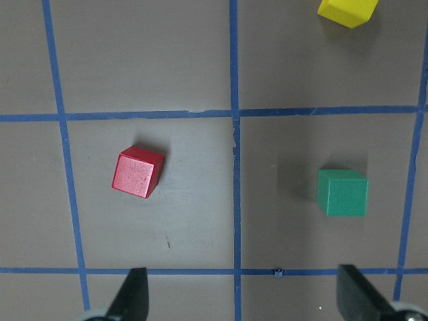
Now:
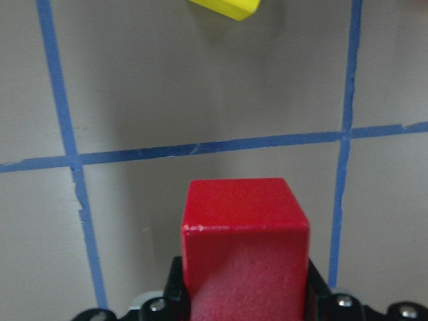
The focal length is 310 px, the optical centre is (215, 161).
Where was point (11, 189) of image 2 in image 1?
[194, 129]
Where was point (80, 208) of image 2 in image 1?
[234, 146]
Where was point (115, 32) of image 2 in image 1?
[274, 34]
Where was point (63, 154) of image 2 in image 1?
[230, 108]
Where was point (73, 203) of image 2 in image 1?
[230, 142]
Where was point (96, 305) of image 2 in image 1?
[231, 218]
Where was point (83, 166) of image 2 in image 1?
[241, 117]
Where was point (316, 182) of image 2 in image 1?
[397, 142]
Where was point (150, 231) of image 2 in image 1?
[275, 167]
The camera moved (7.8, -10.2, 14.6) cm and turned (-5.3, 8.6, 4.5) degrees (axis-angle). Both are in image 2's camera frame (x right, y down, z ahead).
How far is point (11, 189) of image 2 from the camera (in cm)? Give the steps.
Match in image 1: (194, 129)
Lens distortion: small
Corrected for the turn = (194, 129) rotated by (5.3, -8.6, -4.5) degrees = (142, 102)
Disparity in x = 142 - 11 = 131 px
Pixels from centre = 142 - 215 = -73 px
Depth = (focal length * move right - pixels from centre * move ahead) / disparity = (310 * 7.8 - (-73) * 14.6) / 131 = (2418 - (-1065.8)) / 131 = 3483.8 / 131 = 26.6 cm
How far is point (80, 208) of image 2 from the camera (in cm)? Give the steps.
Match in image 1: (234, 146)
Lens distortion: small
Corrected for the turn = (234, 146) rotated by (5.3, -8.6, -4.5) degrees = (185, 117)
Disparity in x = 185 - 80 = 105 px
Pixels from centre = 185 - 215 = -30 px
Depth = (focal length * move right - pixels from centre * move ahead) / disparity = (310 * 7.8 - (-30) * 14.6) / 105 = (2418 - (-438)) / 105 = 2856 / 105 = 27.2 cm
